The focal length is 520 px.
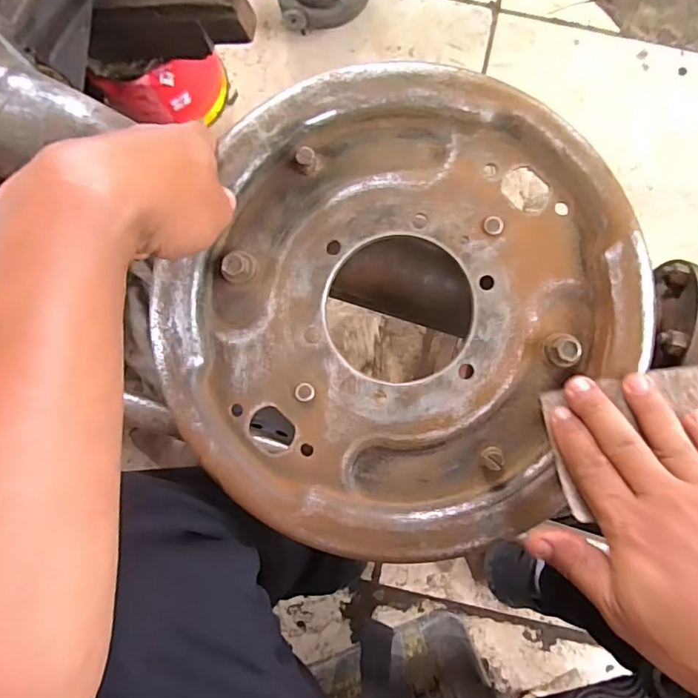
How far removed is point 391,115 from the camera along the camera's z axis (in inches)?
13.10

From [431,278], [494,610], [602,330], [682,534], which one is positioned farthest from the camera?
[494,610]

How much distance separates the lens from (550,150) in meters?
0.316

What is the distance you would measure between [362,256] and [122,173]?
17.4cm

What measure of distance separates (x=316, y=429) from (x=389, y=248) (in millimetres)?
130

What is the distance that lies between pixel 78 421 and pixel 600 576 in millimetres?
248

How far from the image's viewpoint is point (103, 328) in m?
0.207

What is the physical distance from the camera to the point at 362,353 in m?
0.686

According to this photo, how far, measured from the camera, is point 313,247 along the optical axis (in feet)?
1.095

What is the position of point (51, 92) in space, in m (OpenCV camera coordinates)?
(-0.199, -0.172, 0.367)

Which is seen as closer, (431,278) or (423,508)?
(423,508)

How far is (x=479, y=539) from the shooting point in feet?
0.993

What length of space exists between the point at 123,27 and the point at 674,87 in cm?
69.3

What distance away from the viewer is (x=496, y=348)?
319 mm

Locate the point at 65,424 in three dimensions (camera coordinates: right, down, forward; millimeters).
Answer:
(-101, 27, 192)

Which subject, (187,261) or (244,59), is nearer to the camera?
(187,261)

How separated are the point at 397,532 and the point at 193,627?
12.0cm

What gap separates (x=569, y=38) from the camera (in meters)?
0.719

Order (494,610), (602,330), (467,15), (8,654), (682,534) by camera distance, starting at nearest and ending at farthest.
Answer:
(8,654) < (682,534) < (602,330) < (494,610) < (467,15)

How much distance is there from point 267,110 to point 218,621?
0.291 m

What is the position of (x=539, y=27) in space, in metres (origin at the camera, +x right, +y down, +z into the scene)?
(0.270, -0.452, 0.726)

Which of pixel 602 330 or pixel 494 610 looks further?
pixel 494 610

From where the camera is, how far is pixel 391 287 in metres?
0.362
